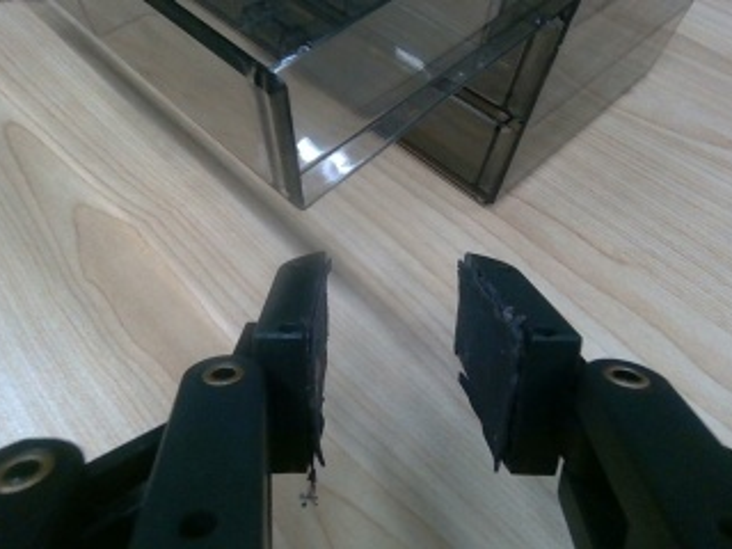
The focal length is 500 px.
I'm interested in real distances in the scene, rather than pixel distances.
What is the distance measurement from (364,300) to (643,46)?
6.21 inches

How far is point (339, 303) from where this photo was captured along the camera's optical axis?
160mm

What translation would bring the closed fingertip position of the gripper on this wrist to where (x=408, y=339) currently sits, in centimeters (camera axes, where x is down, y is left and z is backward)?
(1.4, -0.9, -4.2)

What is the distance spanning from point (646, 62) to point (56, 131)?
25.3cm

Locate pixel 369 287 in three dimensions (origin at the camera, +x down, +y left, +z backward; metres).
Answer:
(0.004, -0.001, -0.164)

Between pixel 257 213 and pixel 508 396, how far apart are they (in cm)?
12.3

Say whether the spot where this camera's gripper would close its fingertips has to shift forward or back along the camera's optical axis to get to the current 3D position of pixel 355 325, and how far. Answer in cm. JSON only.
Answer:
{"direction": "forward", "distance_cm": 4.3}

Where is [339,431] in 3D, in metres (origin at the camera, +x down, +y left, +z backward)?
(0.043, 0.007, -0.137)

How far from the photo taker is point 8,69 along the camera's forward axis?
0.212 m

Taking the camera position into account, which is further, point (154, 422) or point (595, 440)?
point (154, 422)

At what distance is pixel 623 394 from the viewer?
0.067m

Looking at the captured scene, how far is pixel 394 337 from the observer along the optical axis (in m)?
0.155

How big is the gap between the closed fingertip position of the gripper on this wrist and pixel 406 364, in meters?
0.043

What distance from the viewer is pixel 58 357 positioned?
0.141 metres

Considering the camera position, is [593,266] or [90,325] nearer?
[90,325]

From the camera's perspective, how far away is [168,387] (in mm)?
140

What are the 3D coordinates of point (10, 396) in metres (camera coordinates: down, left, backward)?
(0.034, 0.099, -0.134)

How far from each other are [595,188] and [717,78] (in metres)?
0.111

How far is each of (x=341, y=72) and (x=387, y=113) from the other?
20 mm

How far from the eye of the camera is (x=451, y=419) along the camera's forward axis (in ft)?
0.465

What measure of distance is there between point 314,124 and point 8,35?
22.9 cm

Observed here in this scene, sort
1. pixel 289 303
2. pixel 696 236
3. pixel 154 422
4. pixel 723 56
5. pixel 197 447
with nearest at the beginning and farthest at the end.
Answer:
pixel 197 447
pixel 289 303
pixel 154 422
pixel 696 236
pixel 723 56

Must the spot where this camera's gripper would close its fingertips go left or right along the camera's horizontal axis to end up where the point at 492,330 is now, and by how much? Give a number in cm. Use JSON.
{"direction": "right", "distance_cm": 1.7}

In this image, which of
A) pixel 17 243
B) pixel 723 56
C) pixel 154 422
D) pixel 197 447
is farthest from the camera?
pixel 723 56

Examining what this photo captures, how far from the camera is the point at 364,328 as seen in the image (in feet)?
0.510

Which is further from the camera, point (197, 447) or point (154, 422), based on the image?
point (154, 422)

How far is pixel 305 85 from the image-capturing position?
0.080 m
